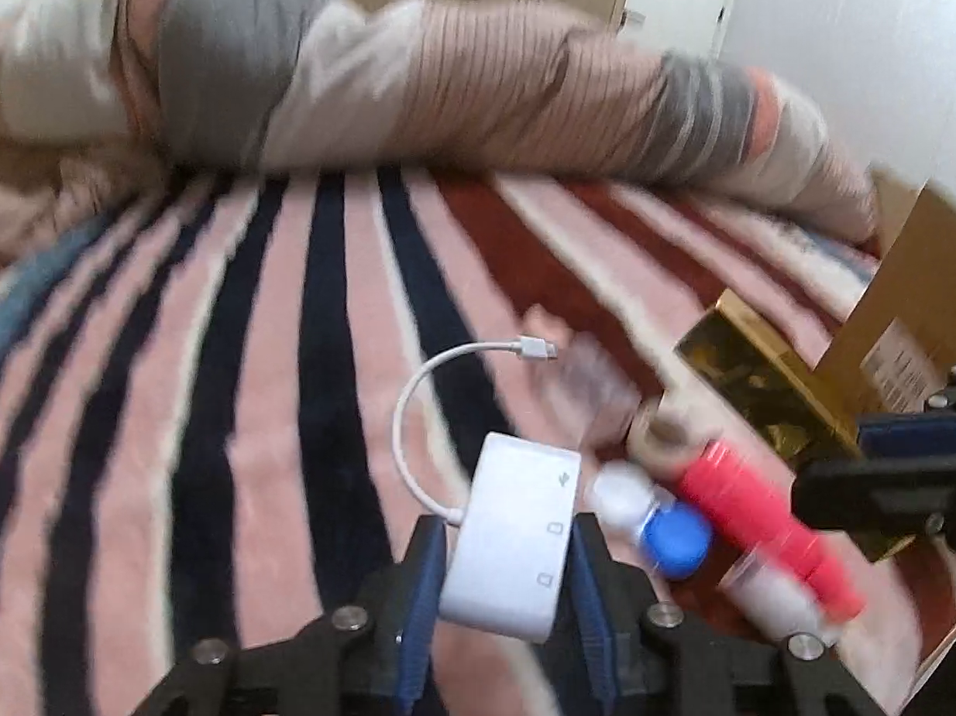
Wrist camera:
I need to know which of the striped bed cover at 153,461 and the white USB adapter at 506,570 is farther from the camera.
striped bed cover
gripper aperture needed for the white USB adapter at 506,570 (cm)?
3
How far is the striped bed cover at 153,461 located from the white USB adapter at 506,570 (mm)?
191
